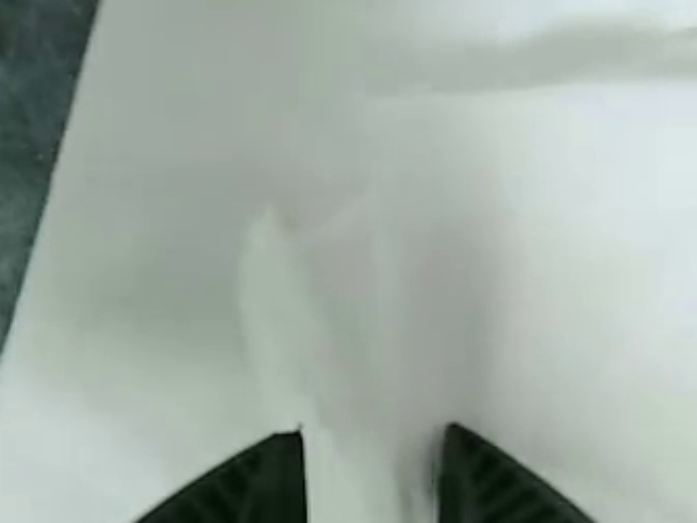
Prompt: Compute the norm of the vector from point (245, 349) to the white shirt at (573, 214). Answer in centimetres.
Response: 5.2 centimetres

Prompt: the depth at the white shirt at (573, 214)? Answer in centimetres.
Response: 13.0 centimetres

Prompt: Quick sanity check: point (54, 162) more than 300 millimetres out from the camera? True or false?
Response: false

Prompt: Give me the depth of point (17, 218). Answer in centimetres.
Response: 13.5 centimetres

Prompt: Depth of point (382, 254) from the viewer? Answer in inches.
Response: 5.3 inches

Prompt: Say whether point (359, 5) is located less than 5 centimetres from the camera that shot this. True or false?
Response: false

